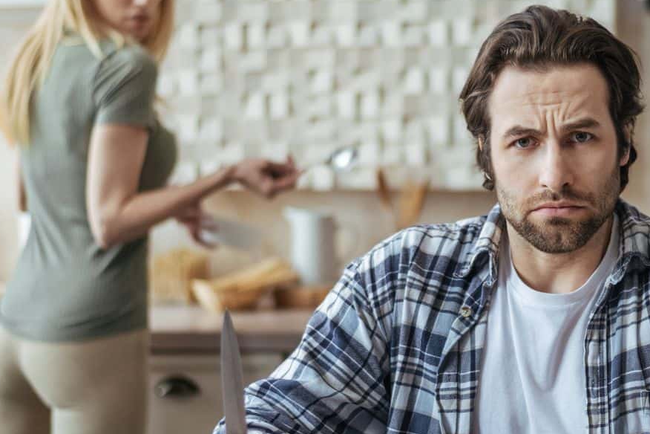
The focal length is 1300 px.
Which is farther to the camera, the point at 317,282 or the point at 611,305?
the point at 317,282

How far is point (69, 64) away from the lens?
2464 mm

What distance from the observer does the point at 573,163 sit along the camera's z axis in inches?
65.7

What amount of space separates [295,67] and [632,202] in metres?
0.91

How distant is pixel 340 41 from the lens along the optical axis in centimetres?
325

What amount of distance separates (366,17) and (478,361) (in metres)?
1.71

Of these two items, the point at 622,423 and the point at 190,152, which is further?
the point at 190,152

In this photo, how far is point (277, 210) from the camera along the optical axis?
340 cm

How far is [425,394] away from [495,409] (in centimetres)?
9

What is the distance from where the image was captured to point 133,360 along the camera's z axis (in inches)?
98.3

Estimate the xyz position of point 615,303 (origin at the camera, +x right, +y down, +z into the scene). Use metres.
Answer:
(0.38, 0.11, 1.66)

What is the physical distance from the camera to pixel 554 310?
1.70m

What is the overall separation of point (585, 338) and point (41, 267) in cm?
121

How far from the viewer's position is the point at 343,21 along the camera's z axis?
3.25 meters

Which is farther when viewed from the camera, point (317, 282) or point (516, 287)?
point (317, 282)

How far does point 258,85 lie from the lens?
10.9ft

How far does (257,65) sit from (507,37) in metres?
1.64

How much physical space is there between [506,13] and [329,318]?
1622 millimetres

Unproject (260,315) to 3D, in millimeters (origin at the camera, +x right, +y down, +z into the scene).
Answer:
(-145, 225, 2996)

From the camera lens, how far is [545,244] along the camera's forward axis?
1.67m

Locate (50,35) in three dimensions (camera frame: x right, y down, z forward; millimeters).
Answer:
(-510, -339, 2493)
